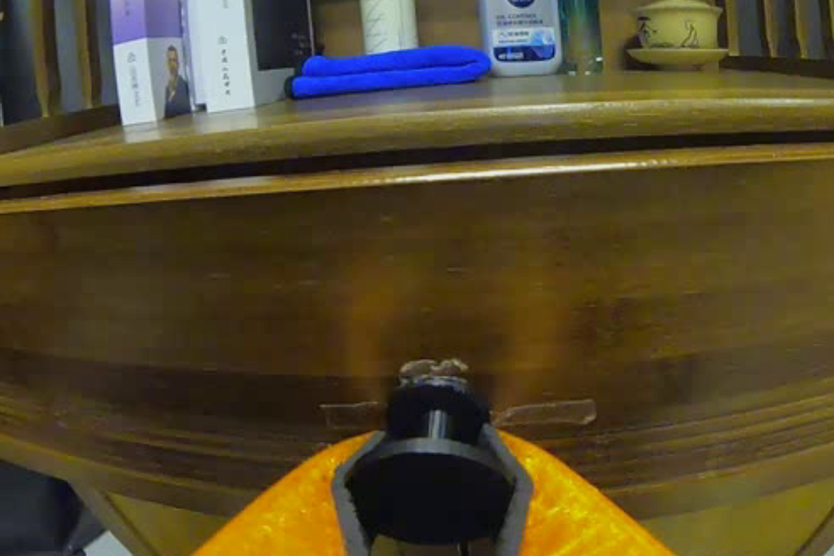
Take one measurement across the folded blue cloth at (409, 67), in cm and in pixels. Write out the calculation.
True span ≈ 13.4 cm
Edge pixels: (292, 79), (490, 60)
Span in the image = sqrt((490 - 292)^2 + (79 - 60)^2) = 199 px
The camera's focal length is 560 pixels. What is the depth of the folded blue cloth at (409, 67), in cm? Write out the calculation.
Depth = focal length * true span / span in the image = 560 * 13.4 / 199 = 37.7 cm
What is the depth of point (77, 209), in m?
0.132
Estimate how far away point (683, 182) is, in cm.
11.6
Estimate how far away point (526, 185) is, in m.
0.120
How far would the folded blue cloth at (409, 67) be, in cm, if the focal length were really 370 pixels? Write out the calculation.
Depth = focal length * true span / span in the image = 370 * 13.4 / 199 = 24.9 cm
